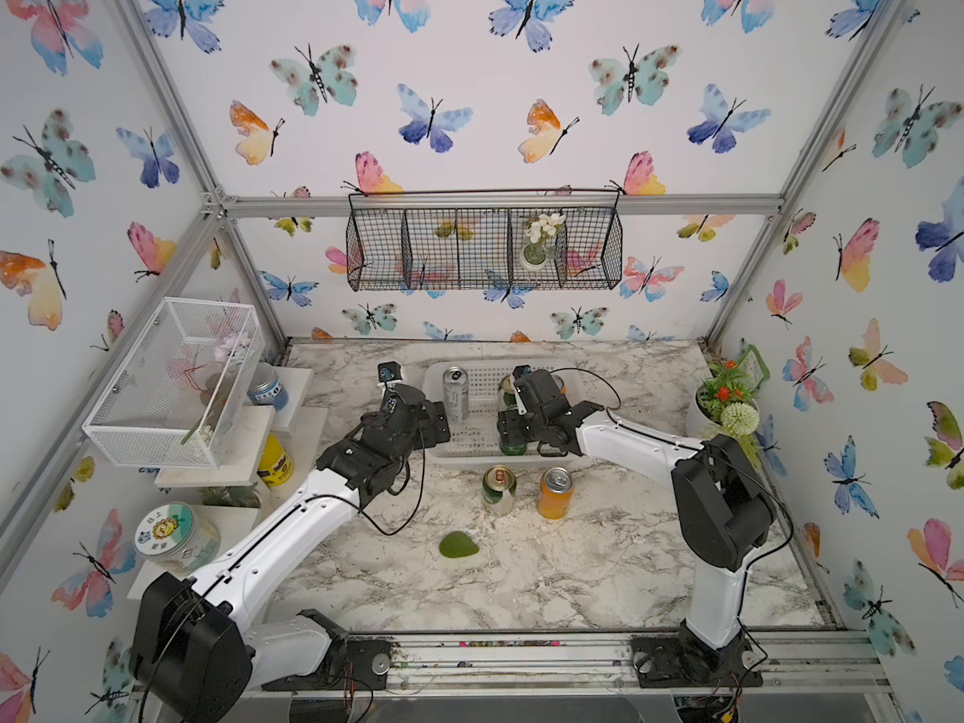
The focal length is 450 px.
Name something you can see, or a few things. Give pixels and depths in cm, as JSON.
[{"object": "orange juice can", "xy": [555, 484], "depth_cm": 84.5}, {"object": "silver tall drink can", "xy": [455, 379], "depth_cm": 95.9}, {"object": "white plastic perforated basket", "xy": [474, 441], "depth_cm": 102.9}, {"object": "metal base rail", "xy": [805, 664], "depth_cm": 76.2}, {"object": "blue cup", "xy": [266, 387], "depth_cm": 83.5}, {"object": "white mesh box", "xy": [196, 364], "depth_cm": 92.6}]
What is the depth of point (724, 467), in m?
0.545
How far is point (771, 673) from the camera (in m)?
0.747
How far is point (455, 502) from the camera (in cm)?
94.3
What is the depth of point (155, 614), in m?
0.403
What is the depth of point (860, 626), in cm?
79.4
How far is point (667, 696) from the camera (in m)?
0.725
